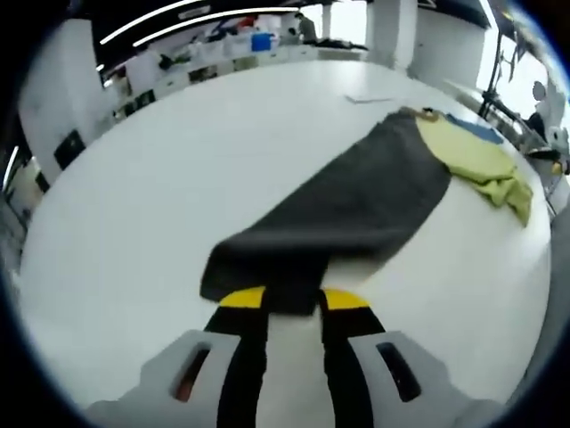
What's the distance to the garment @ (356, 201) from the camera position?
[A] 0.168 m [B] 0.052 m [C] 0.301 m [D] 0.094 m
A
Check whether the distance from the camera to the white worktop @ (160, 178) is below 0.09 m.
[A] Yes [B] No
B
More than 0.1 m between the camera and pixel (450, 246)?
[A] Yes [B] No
A
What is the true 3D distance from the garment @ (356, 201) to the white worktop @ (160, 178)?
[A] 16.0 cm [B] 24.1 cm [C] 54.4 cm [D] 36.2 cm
B
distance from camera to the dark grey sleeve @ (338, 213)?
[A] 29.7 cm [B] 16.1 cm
B
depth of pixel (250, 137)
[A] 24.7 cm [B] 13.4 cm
A
